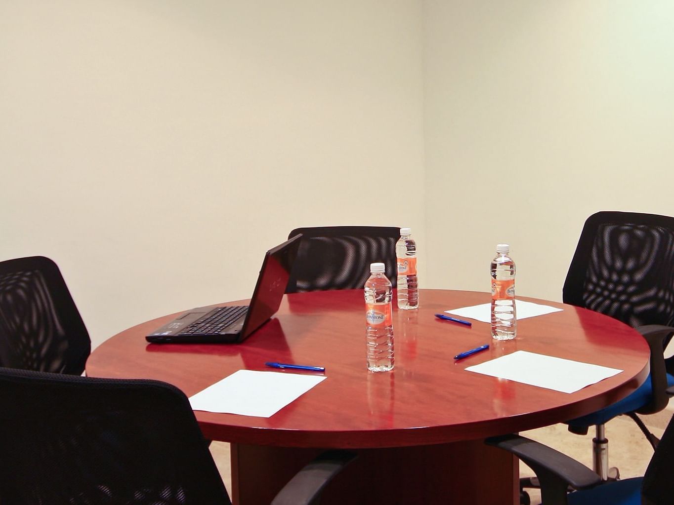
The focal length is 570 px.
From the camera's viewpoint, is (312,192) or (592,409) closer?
(592,409)

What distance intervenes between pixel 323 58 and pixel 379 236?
1.49 metres

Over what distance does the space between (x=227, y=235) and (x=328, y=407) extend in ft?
7.45

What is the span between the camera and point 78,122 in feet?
8.82

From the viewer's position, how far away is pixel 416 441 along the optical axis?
96 centimetres

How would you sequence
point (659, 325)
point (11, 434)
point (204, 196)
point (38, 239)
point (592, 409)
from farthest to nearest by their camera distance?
1. point (204, 196)
2. point (38, 239)
3. point (659, 325)
4. point (592, 409)
5. point (11, 434)

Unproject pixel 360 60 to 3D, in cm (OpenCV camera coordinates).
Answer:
(16, -128, 377)

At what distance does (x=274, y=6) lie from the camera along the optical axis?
3.32m

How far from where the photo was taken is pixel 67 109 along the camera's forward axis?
266cm

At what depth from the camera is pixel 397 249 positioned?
2.36 m

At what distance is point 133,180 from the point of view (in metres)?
2.86

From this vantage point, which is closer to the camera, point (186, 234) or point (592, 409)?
point (592, 409)

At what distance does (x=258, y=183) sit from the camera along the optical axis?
3316 mm

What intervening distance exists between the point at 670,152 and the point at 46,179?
3.00 meters

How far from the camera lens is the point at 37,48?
2.57m

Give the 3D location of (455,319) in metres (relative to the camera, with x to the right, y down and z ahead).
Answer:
(0.36, 0.20, 1.70)

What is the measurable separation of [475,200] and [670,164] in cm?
125

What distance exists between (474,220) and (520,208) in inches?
14.8

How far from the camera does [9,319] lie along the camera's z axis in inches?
67.1

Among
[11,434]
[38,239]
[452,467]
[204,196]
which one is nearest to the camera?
[11,434]

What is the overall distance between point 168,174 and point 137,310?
73 centimetres

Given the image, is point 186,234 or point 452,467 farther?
point 186,234

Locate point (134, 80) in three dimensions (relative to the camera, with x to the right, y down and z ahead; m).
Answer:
(-1.01, -0.86, 2.84)
